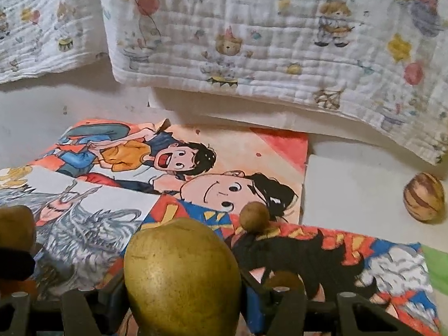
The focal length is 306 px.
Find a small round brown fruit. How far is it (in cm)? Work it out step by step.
Position in the image: (255, 216)
Endpoints: (254, 201), (254, 234)
Apparent size = 234 - 201 = 33 px
Actual size ~ 2.8 cm
Depth = focal length * actual size / apparent size = 306 * 2.8 / 33 = 26.0 cm
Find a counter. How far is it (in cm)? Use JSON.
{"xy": [352, 183], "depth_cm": 31.4}
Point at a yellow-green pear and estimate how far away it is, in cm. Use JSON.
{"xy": [183, 289], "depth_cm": 10.5}
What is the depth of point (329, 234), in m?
0.250
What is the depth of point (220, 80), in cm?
33.4
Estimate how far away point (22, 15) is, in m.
0.407
